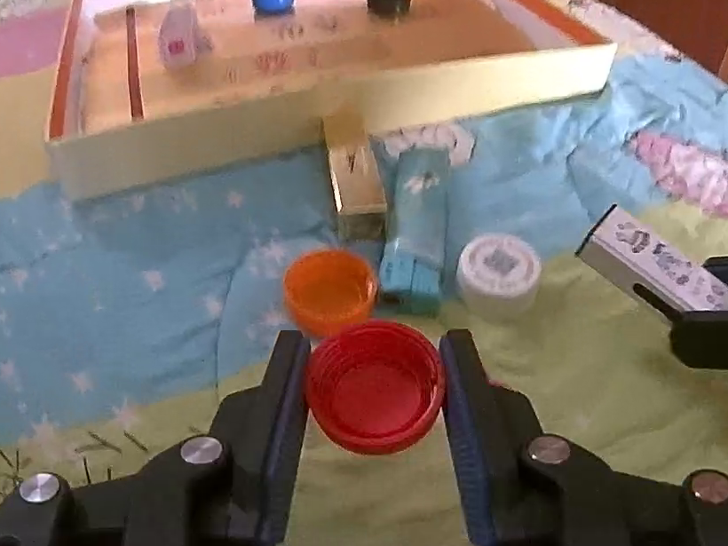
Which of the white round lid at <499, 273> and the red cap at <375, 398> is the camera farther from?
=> the white round lid
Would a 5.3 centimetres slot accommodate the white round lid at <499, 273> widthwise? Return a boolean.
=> true
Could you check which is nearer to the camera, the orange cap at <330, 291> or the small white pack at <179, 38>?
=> the orange cap
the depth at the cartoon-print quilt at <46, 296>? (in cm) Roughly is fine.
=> about 17 centimetres
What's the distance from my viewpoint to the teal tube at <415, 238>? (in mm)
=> about 196 millimetres
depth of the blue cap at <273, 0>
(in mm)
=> about 350 millimetres
